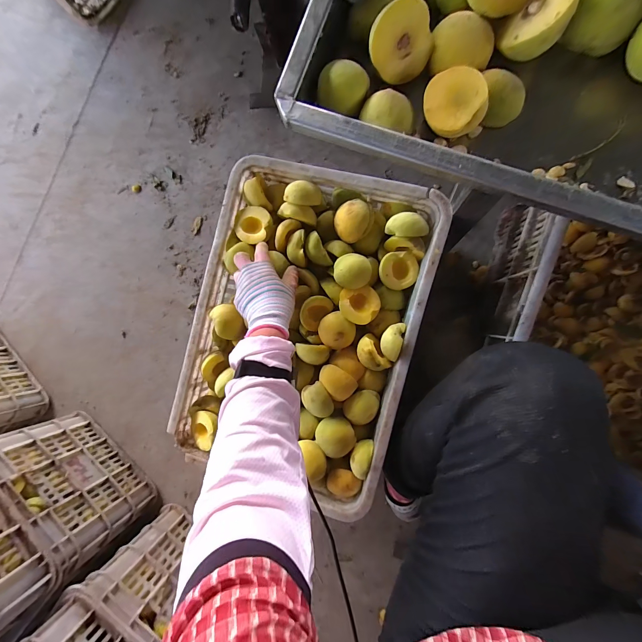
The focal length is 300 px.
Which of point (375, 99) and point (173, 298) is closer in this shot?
point (375, 99)

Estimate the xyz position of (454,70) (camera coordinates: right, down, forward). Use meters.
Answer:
(0.130, -0.243, 0.295)

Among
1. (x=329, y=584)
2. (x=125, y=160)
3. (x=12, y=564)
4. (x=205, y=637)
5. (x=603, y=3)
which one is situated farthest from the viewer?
(x=125, y=160)

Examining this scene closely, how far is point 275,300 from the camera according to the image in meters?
0.431

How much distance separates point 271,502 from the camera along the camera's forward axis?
0.276 meters

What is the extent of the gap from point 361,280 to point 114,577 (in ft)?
2.438

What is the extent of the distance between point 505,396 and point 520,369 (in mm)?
30

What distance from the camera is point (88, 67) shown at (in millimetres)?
864

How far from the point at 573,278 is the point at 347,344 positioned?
0.407 metres

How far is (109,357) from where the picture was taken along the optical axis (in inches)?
33.09

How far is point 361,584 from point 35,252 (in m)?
1.265

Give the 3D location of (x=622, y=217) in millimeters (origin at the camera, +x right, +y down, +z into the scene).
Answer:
(260, -90, 262)

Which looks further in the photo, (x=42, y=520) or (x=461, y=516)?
(x=42, y=520)

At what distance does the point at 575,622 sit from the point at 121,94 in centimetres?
132.8

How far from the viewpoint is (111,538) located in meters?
0.689

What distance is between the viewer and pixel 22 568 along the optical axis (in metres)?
0.517

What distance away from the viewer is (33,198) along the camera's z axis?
88.6 centimetres

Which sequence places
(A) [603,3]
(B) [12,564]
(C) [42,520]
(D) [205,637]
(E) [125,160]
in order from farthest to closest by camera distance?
(E) [125,160]
(C) [42,520]
(B) [12,564]
(A) [603,3]
(D) [205,637]

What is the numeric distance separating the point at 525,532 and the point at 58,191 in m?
1.260

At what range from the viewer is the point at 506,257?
0.606 meters

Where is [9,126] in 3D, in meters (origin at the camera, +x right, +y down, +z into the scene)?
(-0.936, -0.586, 0.913)

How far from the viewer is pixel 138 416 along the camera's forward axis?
83.1 centimetres

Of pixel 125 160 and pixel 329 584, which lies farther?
pixel 125 160
